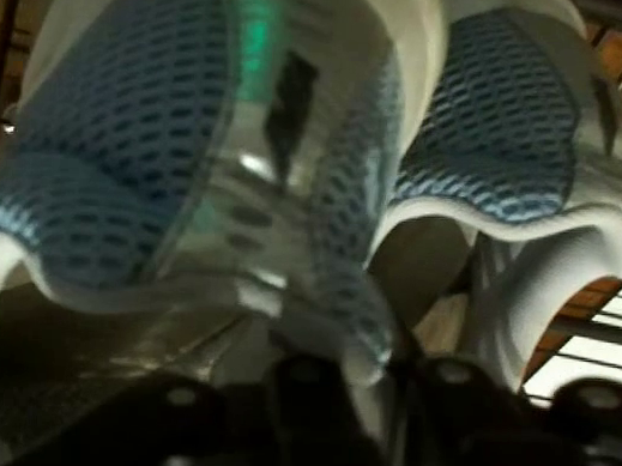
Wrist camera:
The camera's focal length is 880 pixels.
Operator: How far back from the lens is the spot at (545, 215) (cm)? Write numbers in words.
Robot: Twenty-one centimetres
Operator: Tell me the distance from the viewpoint to the spot at (80, 97). Measure in cm. Write numbers in words.
Robot: Fifteen centimetres
Operator: What's the additional depth of the spot at (420, 88) compared with the spot at (545, 413) (cm)? Write numbers in words.
Robot: Six centimetres
Operator: how far away is the spot at (608, 273) from the spot at (420, 88)
Measure in cm. Write numbers in words.
Robot: Eight centimetres
Operator: How far from the spot at (545, 413) is the spot at (80, 97) (cm)? Write numbers in words.
Robot: Nine centimetres
Operator: Let me know the depth of the spot at (608, 273). Measure in cm. Write numbers in words.
Robot: Twenty-four centimetres
Operator: I want to know how far the spot at (316, 345) is from the camera. Measure in cm. Write numbers in words.
Robot: Fourteen centimetres
